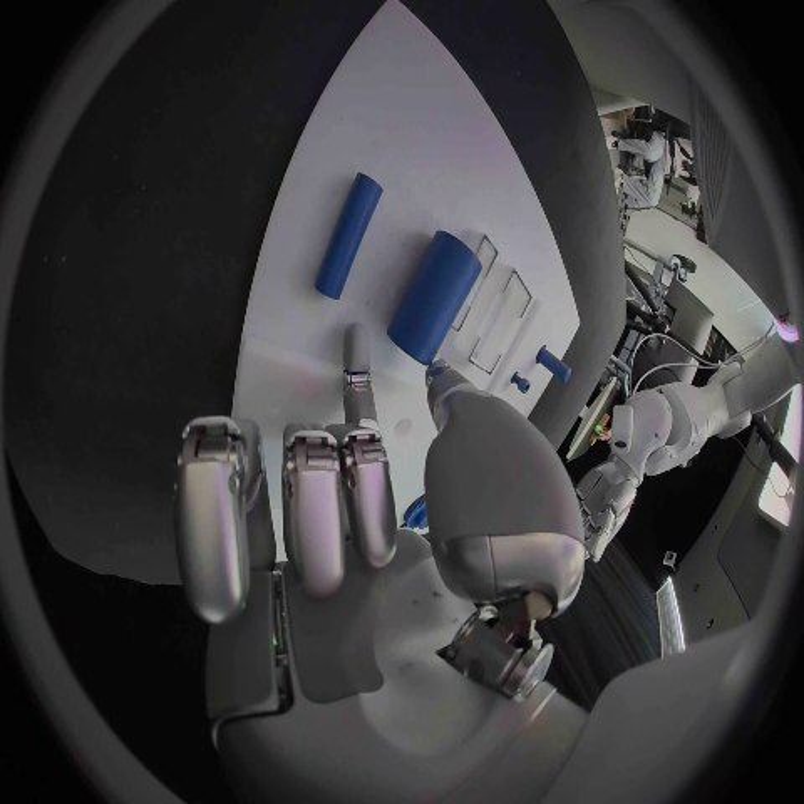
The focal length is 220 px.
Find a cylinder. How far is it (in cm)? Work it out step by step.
Pixel: (448, 272)
Opposite edges: (410, 285), (458, 311)
Apparent span = sqrt((458 - 410)**2 + (311 - 285)**2) = 55 px
Real span ~ 3.1 cm
Distance from the camera = focal length * real span / apparent span = 220 * 3.1 / 55 = 12.4 cm
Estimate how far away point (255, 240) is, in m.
0.088
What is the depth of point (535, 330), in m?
0.213
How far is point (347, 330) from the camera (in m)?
0.130
